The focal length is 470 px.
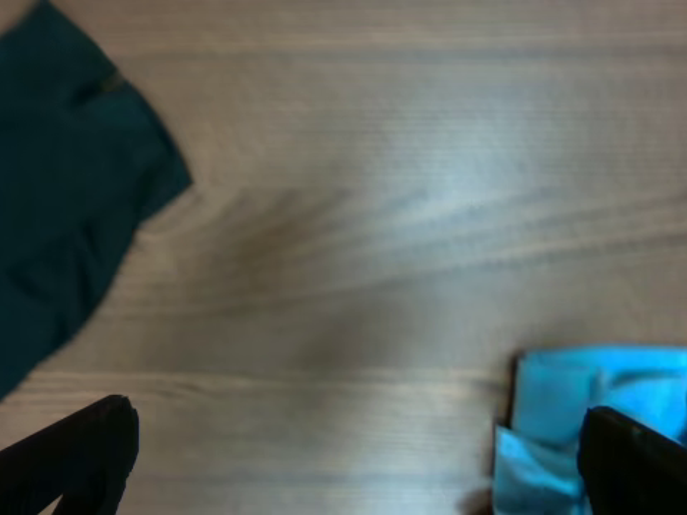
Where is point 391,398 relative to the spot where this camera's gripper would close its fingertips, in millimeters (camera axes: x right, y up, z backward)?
(30, -61, -218)

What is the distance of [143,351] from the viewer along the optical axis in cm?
31.8

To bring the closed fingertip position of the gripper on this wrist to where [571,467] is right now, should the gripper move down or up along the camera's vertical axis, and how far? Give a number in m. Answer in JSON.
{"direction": "down", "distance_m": 0.093}

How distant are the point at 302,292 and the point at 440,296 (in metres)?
0.09

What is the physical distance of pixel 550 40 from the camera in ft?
0.95

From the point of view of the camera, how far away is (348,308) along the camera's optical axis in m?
0.31

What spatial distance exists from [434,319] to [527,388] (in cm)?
7.2

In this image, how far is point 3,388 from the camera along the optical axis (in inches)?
12.07

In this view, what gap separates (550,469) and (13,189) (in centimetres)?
37.3

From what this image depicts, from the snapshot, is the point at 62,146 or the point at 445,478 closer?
the point at 62,146

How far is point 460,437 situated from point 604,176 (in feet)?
0.65

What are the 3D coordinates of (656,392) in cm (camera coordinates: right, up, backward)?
(19.2, -8.3, -27.5)

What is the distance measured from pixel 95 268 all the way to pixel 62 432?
0.25m

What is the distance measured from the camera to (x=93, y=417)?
0.08m

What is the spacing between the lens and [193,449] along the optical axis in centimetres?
32.2

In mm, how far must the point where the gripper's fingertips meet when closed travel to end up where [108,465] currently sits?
48

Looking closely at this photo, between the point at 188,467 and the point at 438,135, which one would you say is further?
the point at 188,467

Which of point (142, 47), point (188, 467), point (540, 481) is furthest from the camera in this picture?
point (188, 467)

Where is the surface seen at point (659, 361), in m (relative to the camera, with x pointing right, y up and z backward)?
(0.208, -0.069, -0.296)

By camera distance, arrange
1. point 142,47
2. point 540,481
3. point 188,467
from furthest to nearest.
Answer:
1. point 188,467
2. point 142,47
3. point 540,481

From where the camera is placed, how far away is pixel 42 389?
1.060ft

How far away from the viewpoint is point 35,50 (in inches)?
11.55

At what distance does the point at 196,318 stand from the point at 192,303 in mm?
10

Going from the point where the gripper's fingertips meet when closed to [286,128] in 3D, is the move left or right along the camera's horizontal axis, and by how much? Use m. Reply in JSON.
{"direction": "left", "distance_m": 0.039}

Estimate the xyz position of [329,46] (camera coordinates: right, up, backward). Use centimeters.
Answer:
(-0.8, 13.5, -29.7)

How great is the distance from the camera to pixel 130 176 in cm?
28.7
